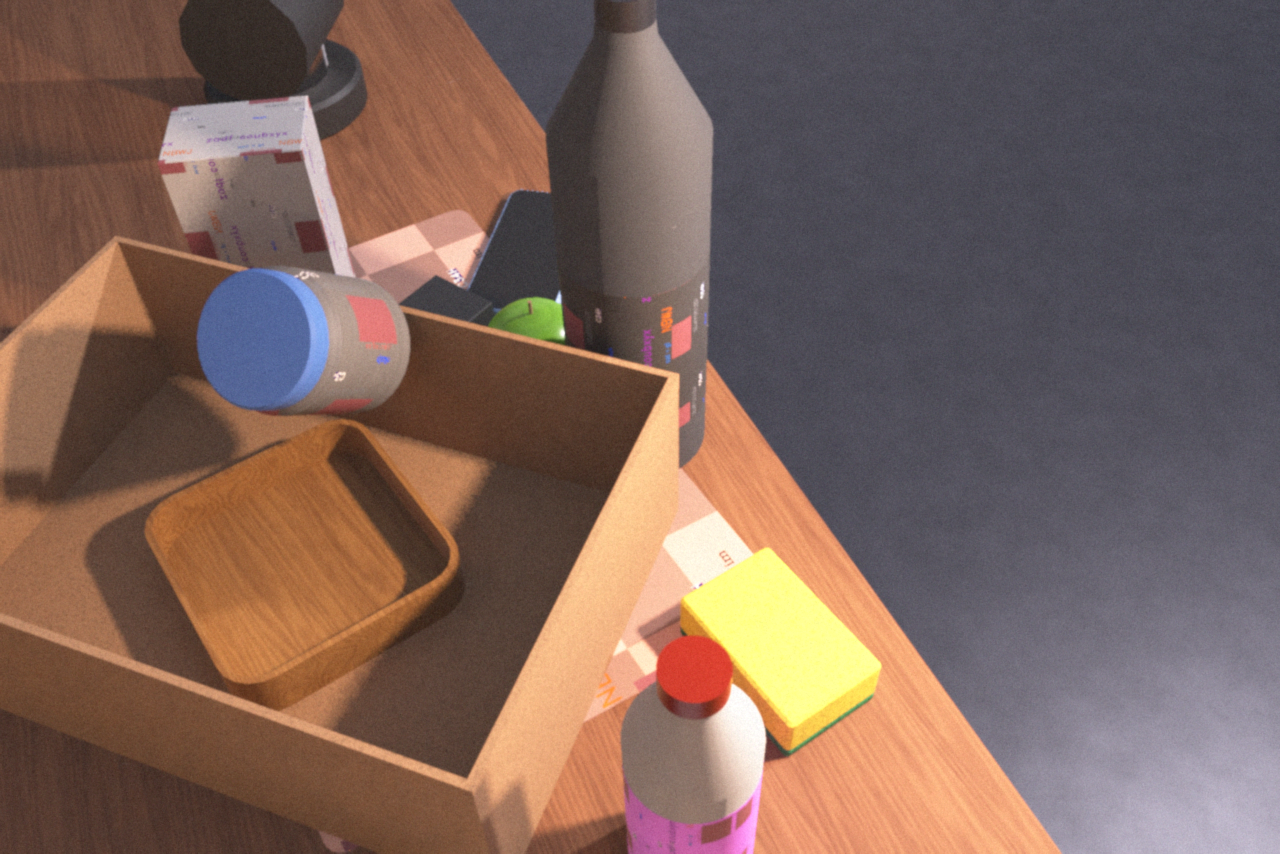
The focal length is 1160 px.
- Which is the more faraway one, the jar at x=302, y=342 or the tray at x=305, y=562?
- the tray
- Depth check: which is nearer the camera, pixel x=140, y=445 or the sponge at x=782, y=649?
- the sponge at x=782, y=649
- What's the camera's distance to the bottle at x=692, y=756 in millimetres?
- 462 mm
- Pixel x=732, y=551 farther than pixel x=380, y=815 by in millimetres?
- 165 mm
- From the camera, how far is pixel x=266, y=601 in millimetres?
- 686 mm
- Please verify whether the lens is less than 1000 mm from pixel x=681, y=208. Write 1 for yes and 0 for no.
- 1
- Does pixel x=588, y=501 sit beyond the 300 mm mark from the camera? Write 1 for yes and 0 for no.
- 1
